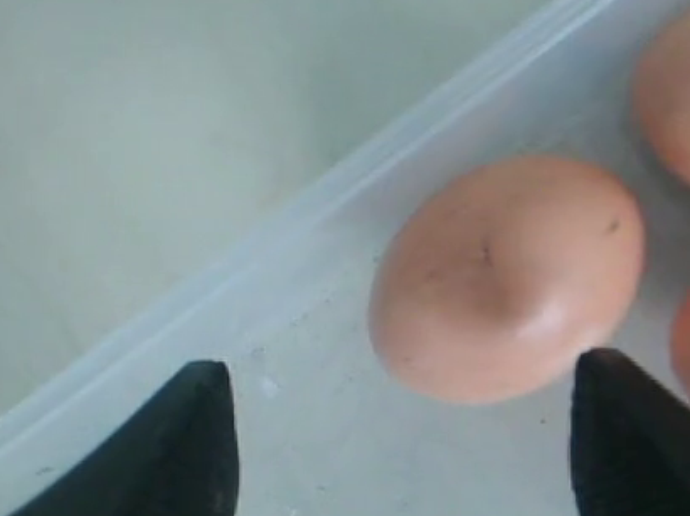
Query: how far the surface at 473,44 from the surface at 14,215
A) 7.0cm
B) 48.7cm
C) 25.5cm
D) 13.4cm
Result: D) 13.4cm
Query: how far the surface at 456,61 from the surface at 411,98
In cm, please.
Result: 1.4cm.
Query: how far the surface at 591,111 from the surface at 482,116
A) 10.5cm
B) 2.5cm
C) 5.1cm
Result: B) 2.5cm
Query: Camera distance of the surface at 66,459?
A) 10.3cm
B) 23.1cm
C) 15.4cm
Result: B) 23.1cm
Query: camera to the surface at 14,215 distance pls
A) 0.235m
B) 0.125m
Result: A) 0.235m
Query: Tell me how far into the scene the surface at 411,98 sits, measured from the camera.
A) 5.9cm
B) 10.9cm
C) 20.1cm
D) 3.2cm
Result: C) 20.1cm
